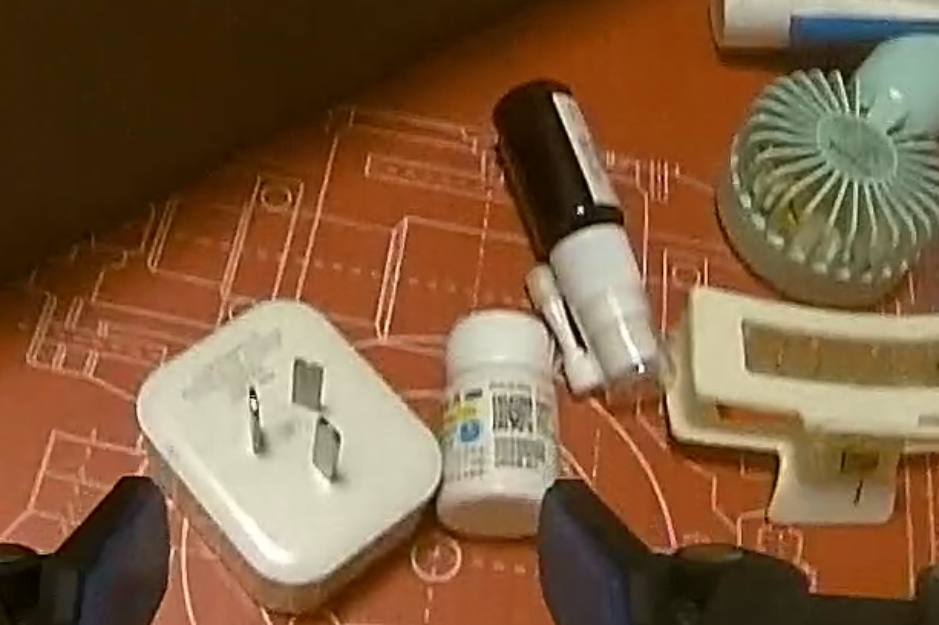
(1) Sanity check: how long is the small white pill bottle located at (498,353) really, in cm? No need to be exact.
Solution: Approx. 5 cm
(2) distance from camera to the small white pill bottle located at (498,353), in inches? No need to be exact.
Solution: Approx. 10 in
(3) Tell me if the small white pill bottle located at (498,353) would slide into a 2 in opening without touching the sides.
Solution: Yep
